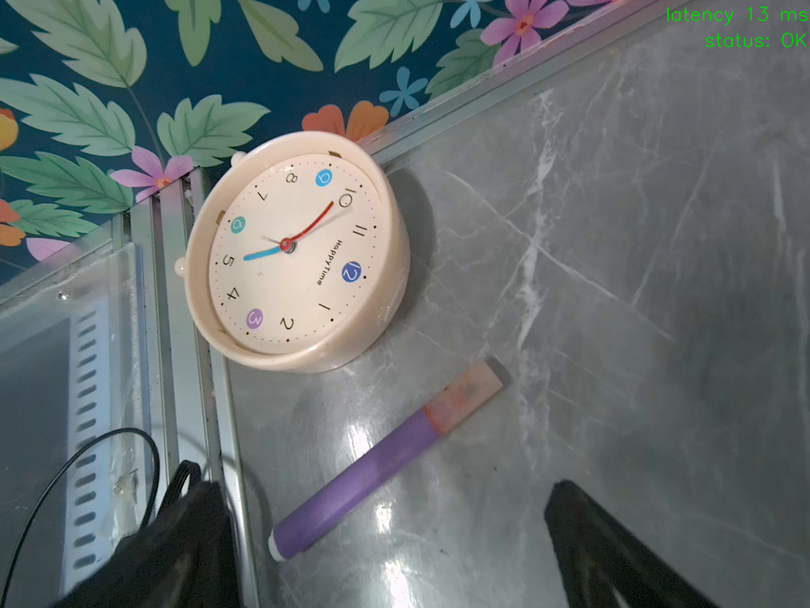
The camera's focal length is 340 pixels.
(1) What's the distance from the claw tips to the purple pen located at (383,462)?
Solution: about 7.9 cm
